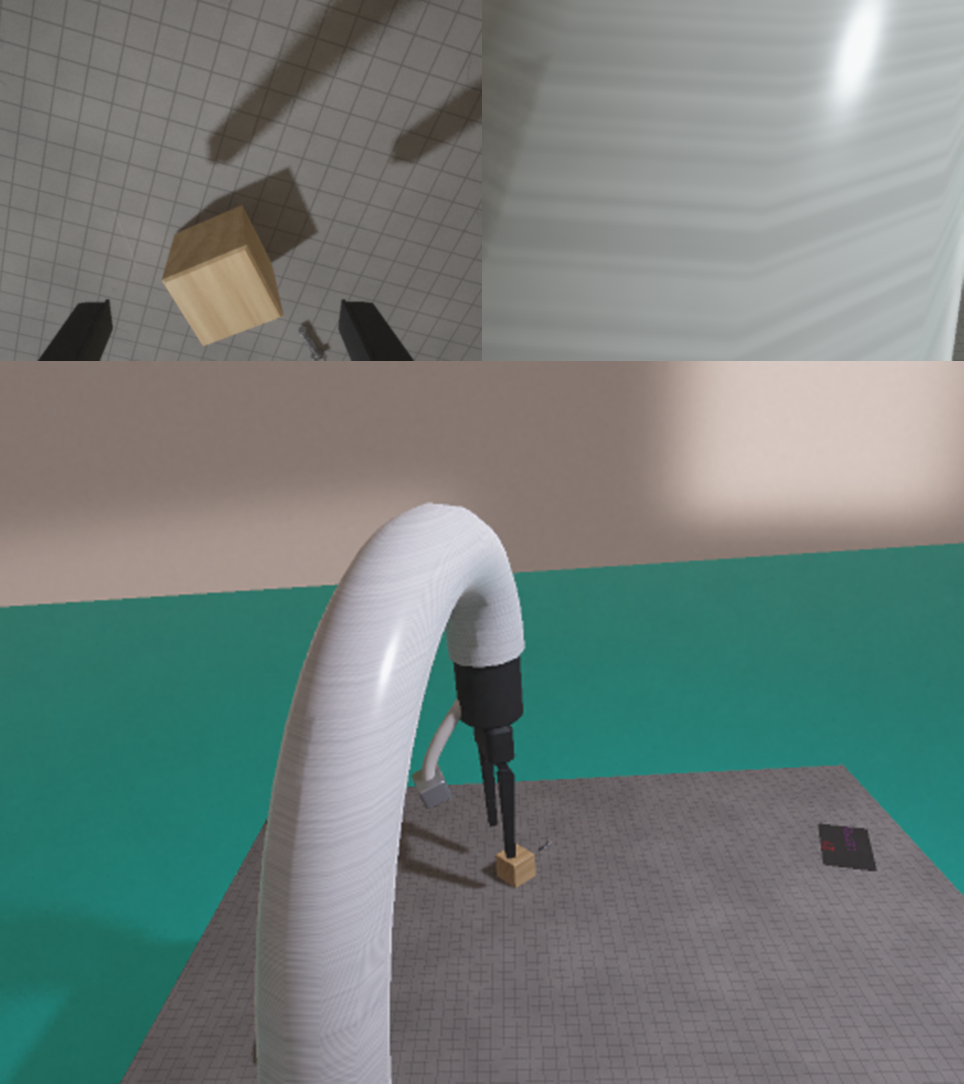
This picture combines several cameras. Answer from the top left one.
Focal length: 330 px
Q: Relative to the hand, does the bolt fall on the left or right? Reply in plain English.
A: Relative to my fingers, the bolt is on my right.
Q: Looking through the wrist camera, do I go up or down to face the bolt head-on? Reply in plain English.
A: In image space, the end effector points at the bolt after moving down.
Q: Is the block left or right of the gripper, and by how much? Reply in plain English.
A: The lateral move that lines the hand up with the block is 0.1 cm left.
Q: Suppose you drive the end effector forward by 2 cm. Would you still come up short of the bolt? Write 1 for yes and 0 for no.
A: 1
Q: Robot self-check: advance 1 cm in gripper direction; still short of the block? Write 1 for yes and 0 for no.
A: 1
